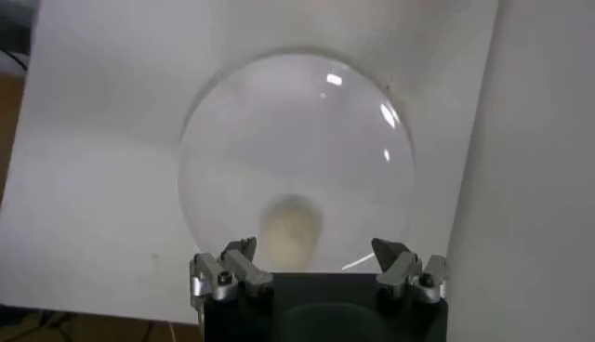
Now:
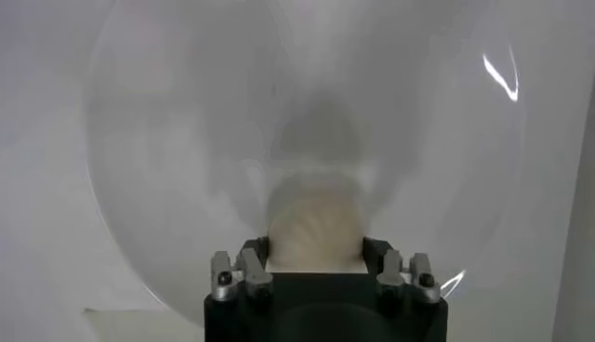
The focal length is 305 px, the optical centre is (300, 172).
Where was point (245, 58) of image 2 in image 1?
[263, 130]
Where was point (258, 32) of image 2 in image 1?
[271, 117]
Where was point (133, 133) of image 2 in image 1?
[199, 162]
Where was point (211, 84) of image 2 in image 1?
[243, 141]
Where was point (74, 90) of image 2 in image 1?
[172, 136]
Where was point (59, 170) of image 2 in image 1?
[155, 176]
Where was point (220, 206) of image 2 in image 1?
[237, 207]
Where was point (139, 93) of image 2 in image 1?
[206, 142]
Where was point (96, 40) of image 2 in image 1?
[187, 112]
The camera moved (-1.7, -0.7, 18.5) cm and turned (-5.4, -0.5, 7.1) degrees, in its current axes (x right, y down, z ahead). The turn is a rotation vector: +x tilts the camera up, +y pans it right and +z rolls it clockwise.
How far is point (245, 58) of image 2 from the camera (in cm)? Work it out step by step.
In image 1: (263, 130)
Lens distortion: small
With the camera's turn undone = (263, 130) rotated by (5.4, 0.5, -7.1) degrees = (258, 105)
Shift in y = 105 - 58 = 47 px
Pixels from centre = 105 - 172 = -67 px
Depth = (focal length * move down - pixels from centre * move ahead) / shift = (305 * (-0.7) - (-67) * 18.5) / 47 = (-213.5 - (-1239.5)) / 47 = 1026 / 47 = 21.8 cm
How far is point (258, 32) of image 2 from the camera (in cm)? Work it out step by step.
In image 1: (271, 117)
Lens distortion: small
With the camera's turn undone = (271, 117) rotated by (5.4, 0.5, -7.1) degrees = (265, 91)
Shift in y = 91 - 32 = 59 px
Pixels from centre = 91 - 172 = -81 px
Depth = (focal length * move down - pixels from centre * move ahead) / shift = (305 * (-0.7) - (-81) * 18.5) / 59 = (-213.5 - (-1498.5)) / 59 = 1285 / 59 = 21.8 cm
